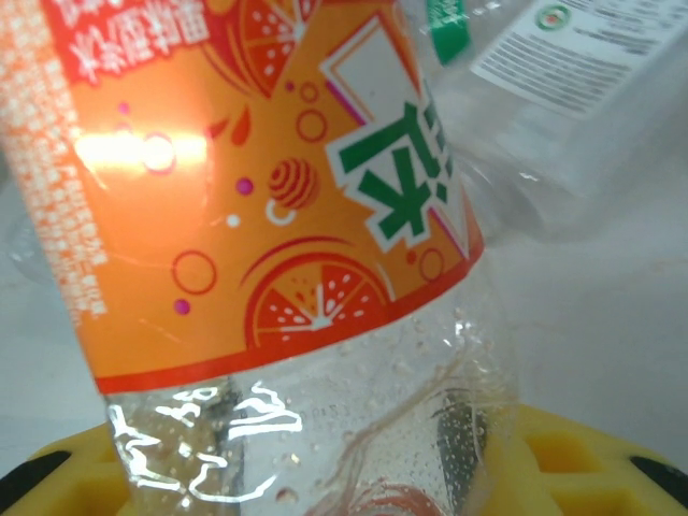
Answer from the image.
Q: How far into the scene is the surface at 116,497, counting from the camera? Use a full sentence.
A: The surface at 116,497 appears at a camera distance of 6.0cm.
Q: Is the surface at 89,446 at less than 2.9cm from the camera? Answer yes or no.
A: No
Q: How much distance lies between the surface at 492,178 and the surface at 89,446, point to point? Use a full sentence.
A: The actual distance between the surface at 492,178 and the surface at 89,446 is close to 15.4cm.
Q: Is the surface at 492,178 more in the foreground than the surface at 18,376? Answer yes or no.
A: Yes
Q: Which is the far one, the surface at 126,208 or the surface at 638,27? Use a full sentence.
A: When the surface at 126,208 and the surface at 638,27 are compared by camera distance, the farther is the surface at 638,27.
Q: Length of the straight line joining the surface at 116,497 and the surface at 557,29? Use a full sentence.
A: The actual distance between the surface at 116,497 and the surface at 557,29 is close to 20.8cm.
